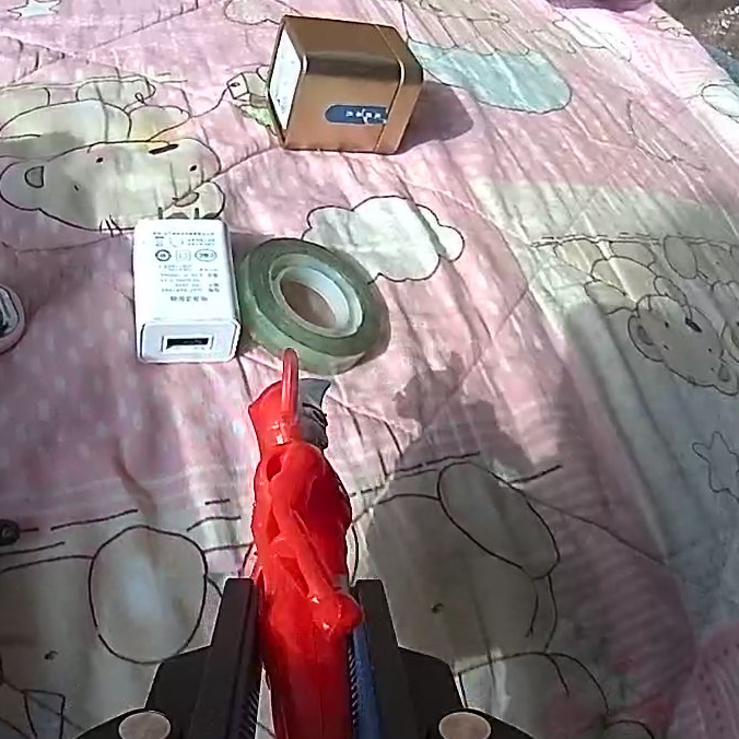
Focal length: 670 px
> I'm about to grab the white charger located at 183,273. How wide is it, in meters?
0.030 meters
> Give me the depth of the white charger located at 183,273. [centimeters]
19.9 centimeters
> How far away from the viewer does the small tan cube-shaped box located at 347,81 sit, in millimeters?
243 millimeters
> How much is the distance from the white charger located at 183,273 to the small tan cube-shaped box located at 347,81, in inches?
4.5 inches
